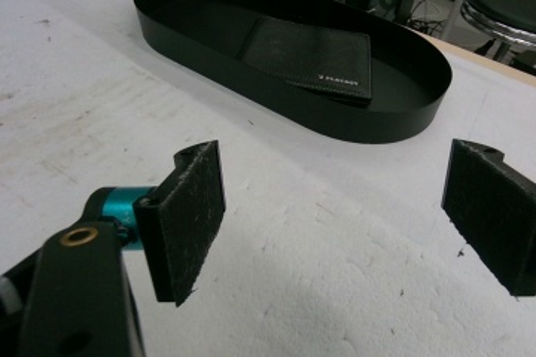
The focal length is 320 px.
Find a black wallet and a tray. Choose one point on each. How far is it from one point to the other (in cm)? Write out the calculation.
Black wallet: pixel (316, 55), depth ~ 27.7 cm
Tray: pixel (195, 30), depth ~ 31.4 cm
Gap in the image plane ~ 12.3 cm
Depth gap = 31.4 - 27.7 = 3.7 cm
Straight-line distance = sqrt(gap in the image plane**2 + depth gap**2) = sqrt(12.3**2 + 3.7**2) = 12.8 cm
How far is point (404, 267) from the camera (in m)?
0.174
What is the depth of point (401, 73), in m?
0.309
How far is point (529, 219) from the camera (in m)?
0.077
